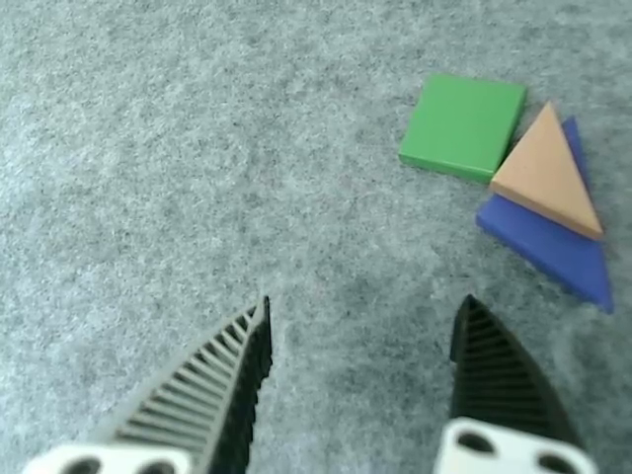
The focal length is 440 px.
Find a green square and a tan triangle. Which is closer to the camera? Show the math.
Green square: at (464, 118), depth ≈ 16.3 cm
Tan triangle: at (538, 177), depth ≈ 14.2 cm
Comparison: 14.2 < 16.3
Answer: tan triangle
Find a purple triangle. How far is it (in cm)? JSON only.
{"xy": [567, 256], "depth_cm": 13.9}
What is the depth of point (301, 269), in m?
0.170
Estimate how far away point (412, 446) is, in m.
0.139
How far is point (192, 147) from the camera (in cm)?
20.6
